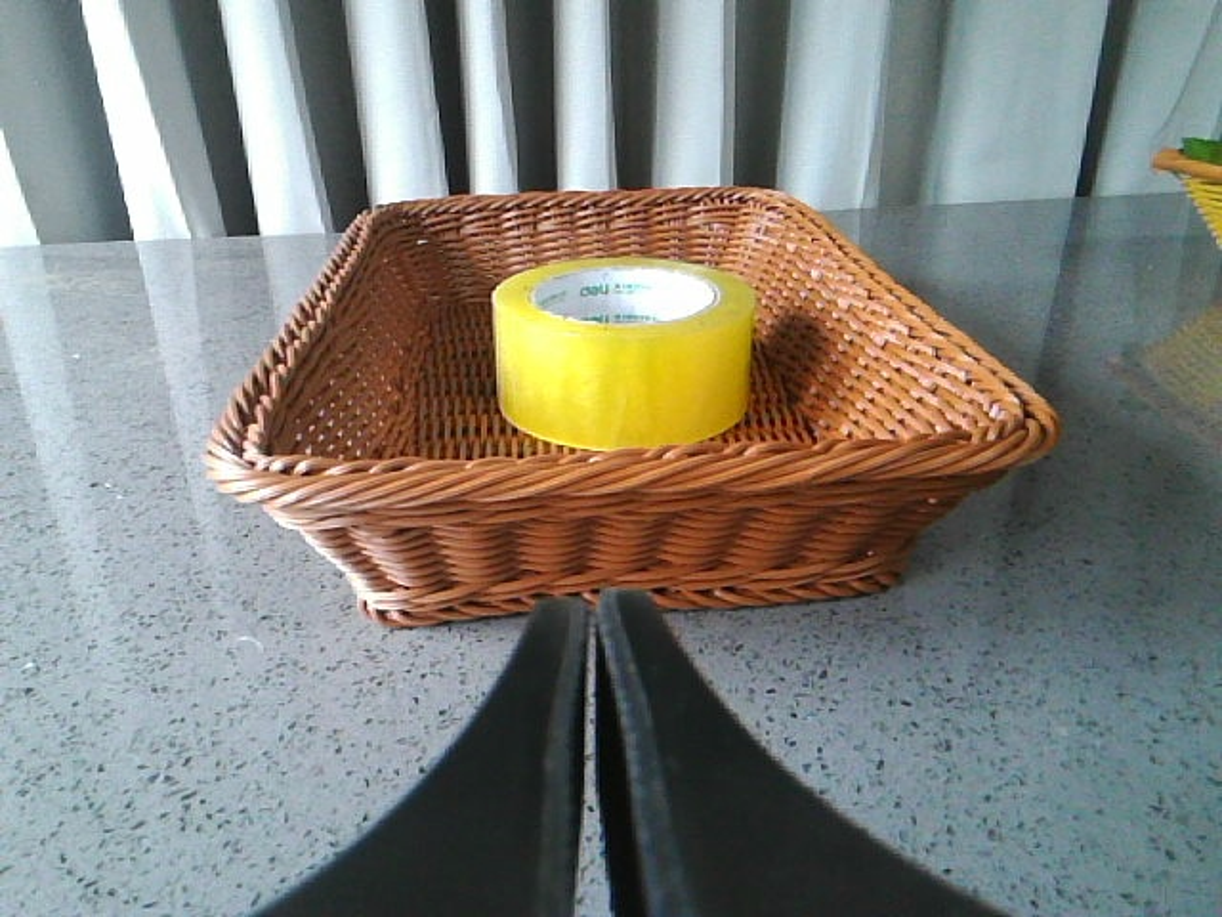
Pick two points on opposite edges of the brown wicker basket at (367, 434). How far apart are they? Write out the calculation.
True size ≈ 24.2 cm
Edges: (218, 423), (1015, 377)
Size in pixels = √((1015 − 218)² + (423 − 377)²) = 798 px
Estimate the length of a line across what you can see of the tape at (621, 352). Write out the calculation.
True size ≈ 10.2 cm
Edges: (497, 354), (749, 354)
Size in pixels = 749 − 497 = 252 px
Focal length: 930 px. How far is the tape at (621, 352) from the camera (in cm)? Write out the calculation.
Depth = focal length × true size ÷ size in pixels = 930 × 10.2 ÷ 252 = 37.6 cm
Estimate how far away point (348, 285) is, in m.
0.409
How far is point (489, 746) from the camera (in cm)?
7.8
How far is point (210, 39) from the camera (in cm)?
70.0
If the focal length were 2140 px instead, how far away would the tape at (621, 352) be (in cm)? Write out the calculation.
Depth = focal length × true size ÷ size in pixels = 2140 × 10.2 ÷ 252 = 86.6 cm
